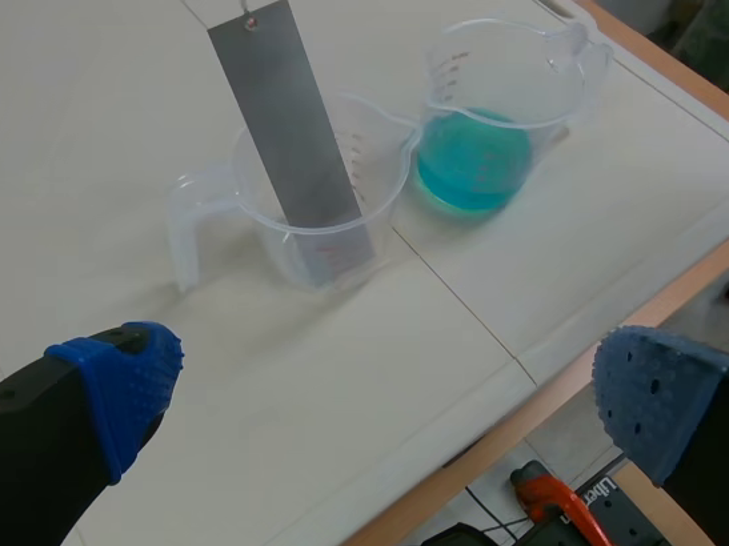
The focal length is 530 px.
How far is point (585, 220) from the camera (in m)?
0.359
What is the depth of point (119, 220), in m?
0.356
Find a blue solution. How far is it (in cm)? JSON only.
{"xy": [475, 163], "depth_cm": 31.4}
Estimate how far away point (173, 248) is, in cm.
34.1
